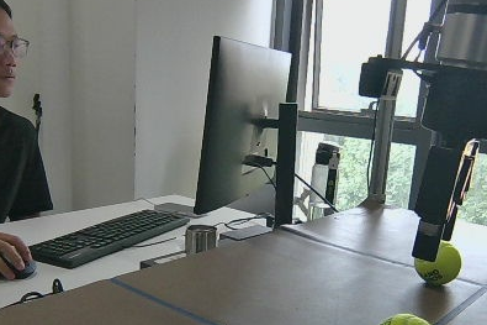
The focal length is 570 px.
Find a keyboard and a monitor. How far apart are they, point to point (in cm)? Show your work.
Keyboard: at (100, 240), depth ≈ 126.0 cm
Monitor: at (248, 74), depth ≈ 113.1 cm
Offset in the image plane ≈ 46.2 cm
Depth offset = 126.0 - 113.1 = 12.9 cm
Total distance = √(offset in the image plane² + depth offset²) = √(46.2² + 12.9²) = 48.0 cm
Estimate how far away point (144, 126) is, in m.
2.42
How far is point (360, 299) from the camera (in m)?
0.79
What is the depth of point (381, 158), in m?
1.33
